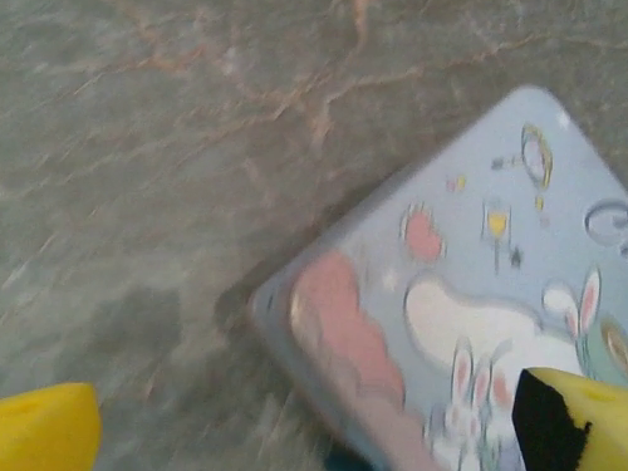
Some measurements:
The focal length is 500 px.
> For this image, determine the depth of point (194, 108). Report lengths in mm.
approximately 212 mm
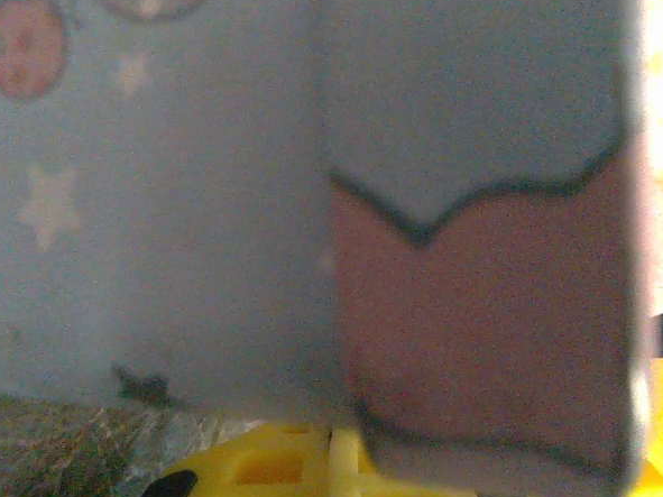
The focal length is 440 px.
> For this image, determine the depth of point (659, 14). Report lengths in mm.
approximately 538 mm
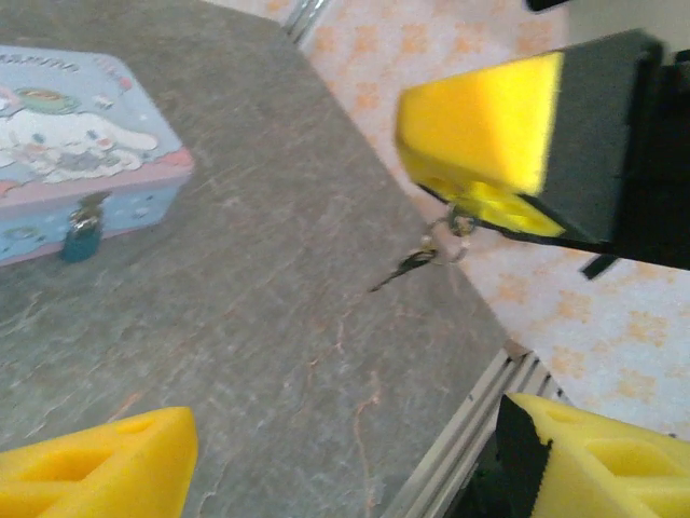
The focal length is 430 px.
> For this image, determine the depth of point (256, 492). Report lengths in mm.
approximately 310 mm
